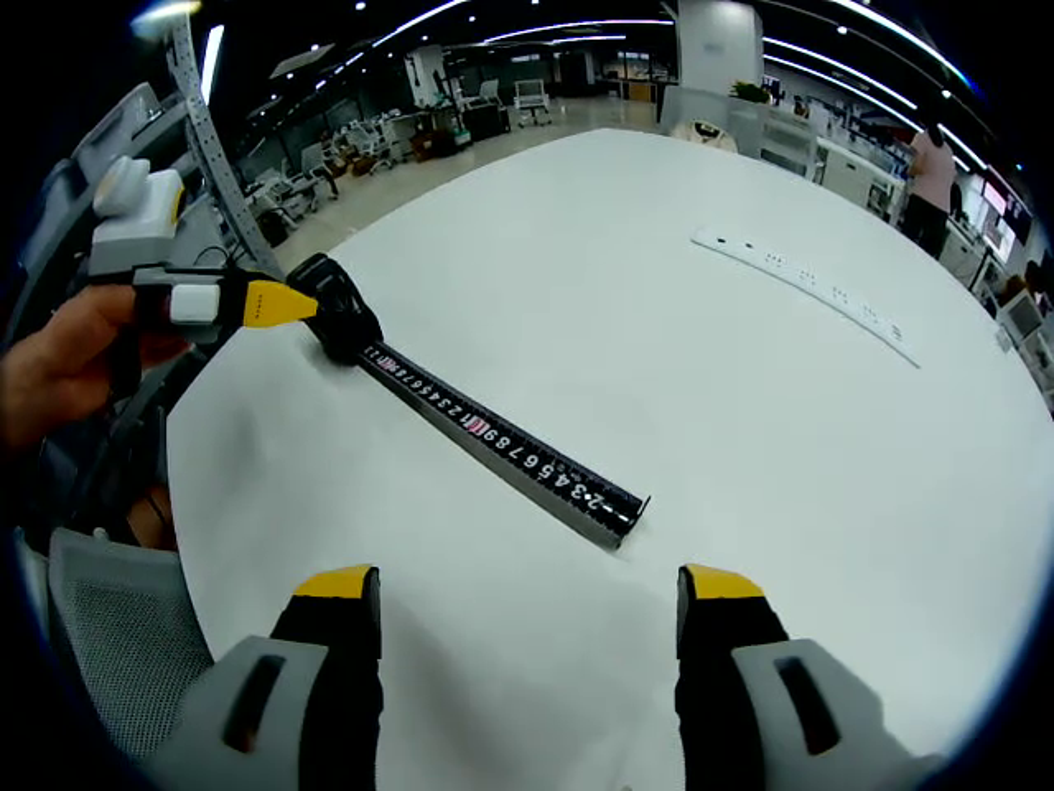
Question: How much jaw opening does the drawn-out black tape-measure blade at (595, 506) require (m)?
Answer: roughly 0.027 m

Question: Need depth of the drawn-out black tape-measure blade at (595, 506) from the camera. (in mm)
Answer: It's roughly 158 mm from the lens.

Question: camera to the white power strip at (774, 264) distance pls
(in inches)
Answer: Around 11.1 in.

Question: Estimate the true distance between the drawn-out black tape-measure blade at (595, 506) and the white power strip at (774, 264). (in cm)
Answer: Just about 32.5 cm.

